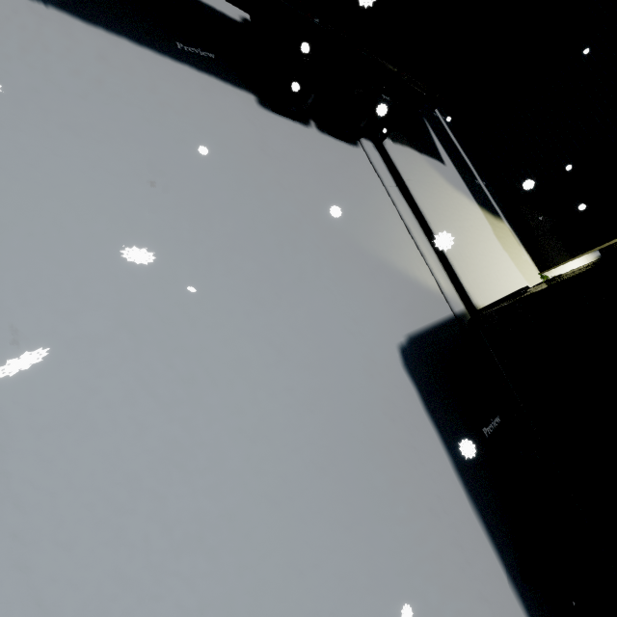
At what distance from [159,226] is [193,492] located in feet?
9.20

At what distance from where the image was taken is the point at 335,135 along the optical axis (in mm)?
6367

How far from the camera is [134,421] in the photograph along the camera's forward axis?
8.87ft

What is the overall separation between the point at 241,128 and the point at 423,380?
496 centimetres

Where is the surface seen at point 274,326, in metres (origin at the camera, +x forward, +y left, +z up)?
(3.83, 0.42, -0.22)

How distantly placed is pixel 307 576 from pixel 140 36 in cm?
733

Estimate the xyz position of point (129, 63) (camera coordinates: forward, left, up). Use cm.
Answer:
(433, 251, 345)

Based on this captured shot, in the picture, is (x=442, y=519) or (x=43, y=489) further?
(x=442, y=519)

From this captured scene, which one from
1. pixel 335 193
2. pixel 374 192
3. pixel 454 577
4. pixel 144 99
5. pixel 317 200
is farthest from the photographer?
pixel 374 192

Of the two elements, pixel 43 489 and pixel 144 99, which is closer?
pixel 43 489

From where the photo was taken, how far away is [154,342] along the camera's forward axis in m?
3.04

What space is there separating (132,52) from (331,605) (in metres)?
7.22

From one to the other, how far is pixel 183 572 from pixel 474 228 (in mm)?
8308

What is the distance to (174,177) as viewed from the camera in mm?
3932

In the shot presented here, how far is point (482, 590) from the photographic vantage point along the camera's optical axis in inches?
152

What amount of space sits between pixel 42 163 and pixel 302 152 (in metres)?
3.81

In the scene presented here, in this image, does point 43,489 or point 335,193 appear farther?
point 335,193

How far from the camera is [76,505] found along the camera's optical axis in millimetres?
2314

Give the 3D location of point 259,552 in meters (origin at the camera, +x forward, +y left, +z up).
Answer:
(2.80, 0.44, -2.22)

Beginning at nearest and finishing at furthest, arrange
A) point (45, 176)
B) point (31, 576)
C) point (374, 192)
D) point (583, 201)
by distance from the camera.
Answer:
point (31, 576)
point (45, 176)
point (374, 192)
point (583, 201)

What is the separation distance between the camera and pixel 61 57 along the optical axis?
12.5ft

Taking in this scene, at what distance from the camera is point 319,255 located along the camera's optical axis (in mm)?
4766

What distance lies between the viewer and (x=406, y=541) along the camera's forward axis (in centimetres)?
359
